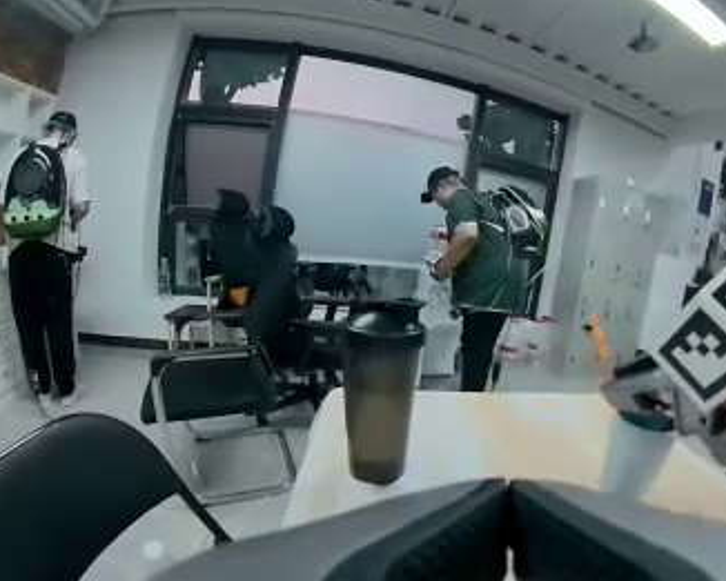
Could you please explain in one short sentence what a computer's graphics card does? A graphics card processes and produces the images shown on a computer's display.
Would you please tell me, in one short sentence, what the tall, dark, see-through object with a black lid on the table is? It looks like a shaker bottle.
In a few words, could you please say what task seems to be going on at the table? Handling tabletop items with grippers
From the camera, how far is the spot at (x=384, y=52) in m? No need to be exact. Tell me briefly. Roughly 2.7 meters.
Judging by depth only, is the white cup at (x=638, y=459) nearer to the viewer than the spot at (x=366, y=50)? yes
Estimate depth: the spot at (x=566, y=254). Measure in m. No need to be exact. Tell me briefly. It's 2.7 meters away.
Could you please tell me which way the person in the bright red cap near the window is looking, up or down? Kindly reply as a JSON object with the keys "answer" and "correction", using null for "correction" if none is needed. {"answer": "down", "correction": "The cap of the person near the window is black, not bright red."}
